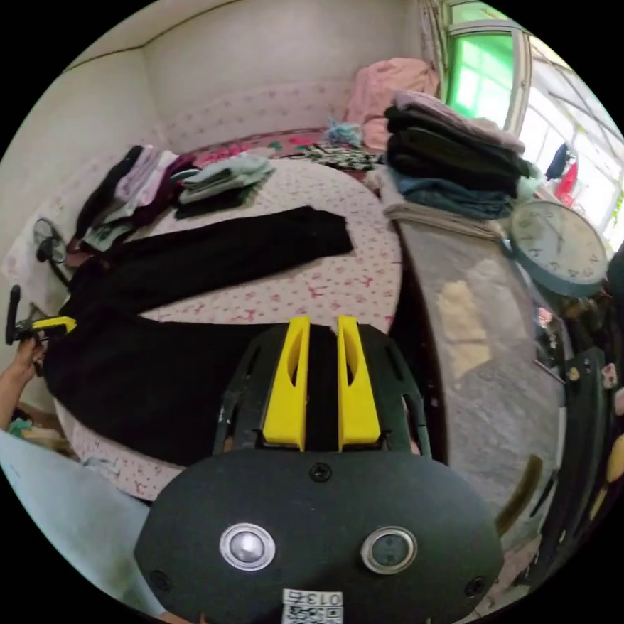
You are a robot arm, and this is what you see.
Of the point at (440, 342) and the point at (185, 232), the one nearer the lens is the point at (440, 342).
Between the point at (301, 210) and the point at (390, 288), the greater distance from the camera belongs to the point at (301, 210).
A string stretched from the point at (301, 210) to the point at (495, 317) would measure 17.8 in.
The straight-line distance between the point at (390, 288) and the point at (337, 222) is 7.3 in.
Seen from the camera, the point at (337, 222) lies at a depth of 15.9 in.
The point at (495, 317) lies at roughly 10.3 in from the camera.
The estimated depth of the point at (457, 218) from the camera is 14.4 in.
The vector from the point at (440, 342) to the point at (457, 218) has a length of 13.1 in.
